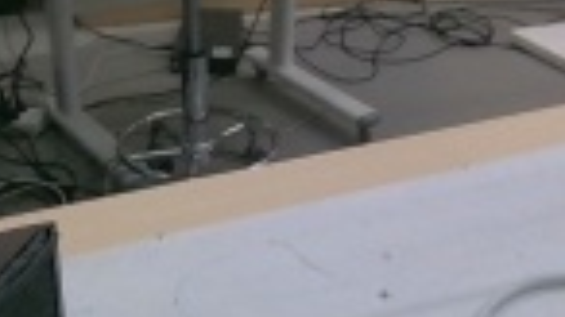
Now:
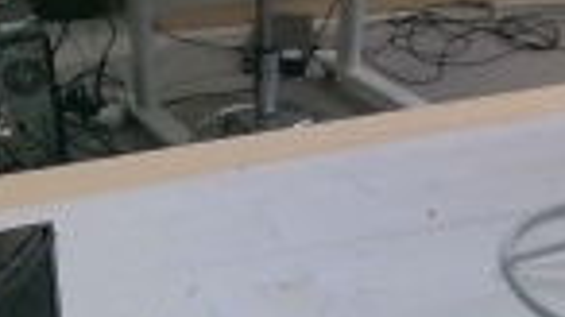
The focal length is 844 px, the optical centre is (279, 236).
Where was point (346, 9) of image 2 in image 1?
[277, 8]
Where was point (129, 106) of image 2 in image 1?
[50, 110]
